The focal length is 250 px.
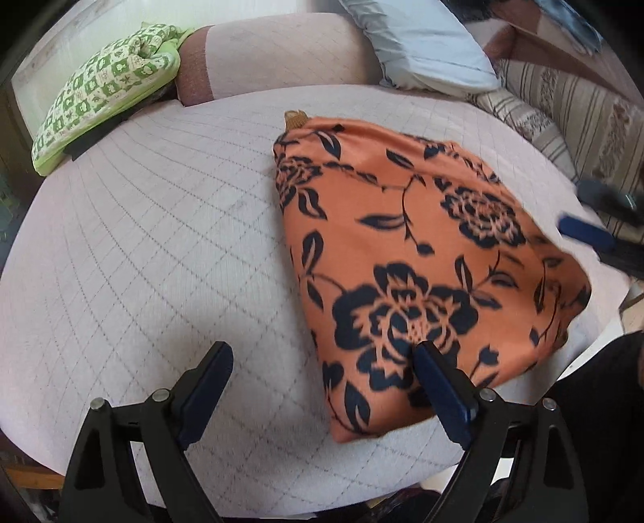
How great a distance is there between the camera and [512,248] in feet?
0.487

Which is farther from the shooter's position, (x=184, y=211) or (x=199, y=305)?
(x=184, y=211)

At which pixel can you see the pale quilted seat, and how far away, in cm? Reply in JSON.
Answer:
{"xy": [160, 225], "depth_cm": 22.2}

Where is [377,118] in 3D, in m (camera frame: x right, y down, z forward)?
(0.094, -0.269, 0.351)

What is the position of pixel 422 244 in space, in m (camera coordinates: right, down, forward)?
(0.062, -0.020, 0.145)

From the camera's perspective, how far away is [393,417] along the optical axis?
3.90 inches

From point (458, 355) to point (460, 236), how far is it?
0.085 metres

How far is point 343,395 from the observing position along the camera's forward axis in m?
0.107

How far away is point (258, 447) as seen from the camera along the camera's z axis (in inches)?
5.05

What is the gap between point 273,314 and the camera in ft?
0.574

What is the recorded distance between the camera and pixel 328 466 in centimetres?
12.6

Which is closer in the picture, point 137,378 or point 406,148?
point 137,378

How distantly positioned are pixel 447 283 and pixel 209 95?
25.65 inches

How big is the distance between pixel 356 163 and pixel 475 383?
186mm

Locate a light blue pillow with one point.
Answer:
(423, 44)

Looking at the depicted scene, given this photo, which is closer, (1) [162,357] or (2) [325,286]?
(2) [325,286]

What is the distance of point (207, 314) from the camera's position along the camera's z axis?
0.568 feet

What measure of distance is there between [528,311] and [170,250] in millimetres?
295

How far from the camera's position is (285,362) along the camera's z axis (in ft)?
0.518

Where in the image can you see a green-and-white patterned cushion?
(105, 89)
